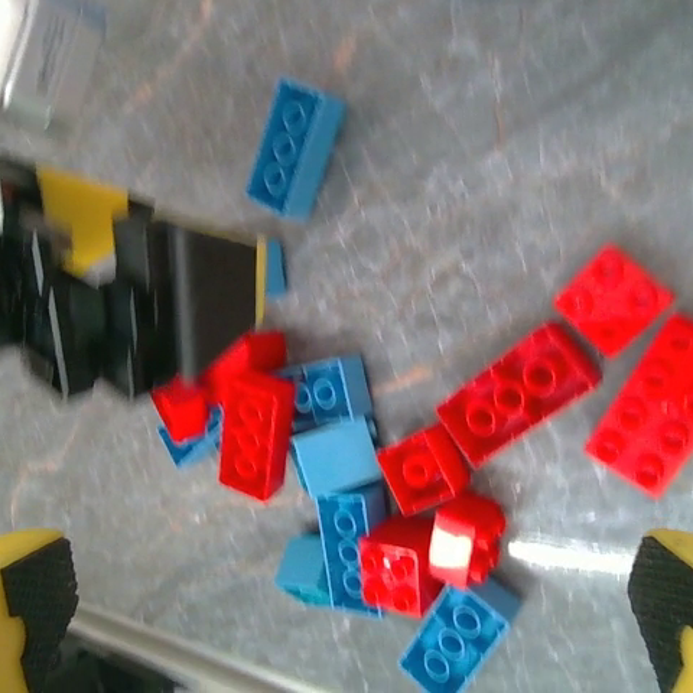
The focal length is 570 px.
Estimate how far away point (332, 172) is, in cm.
30.0
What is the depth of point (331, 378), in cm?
29.1
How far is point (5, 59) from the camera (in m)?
0.17
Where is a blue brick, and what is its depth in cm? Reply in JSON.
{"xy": [306, 116], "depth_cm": 28.2}
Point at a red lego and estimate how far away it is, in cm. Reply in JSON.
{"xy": [692, 371], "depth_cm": 20.0}
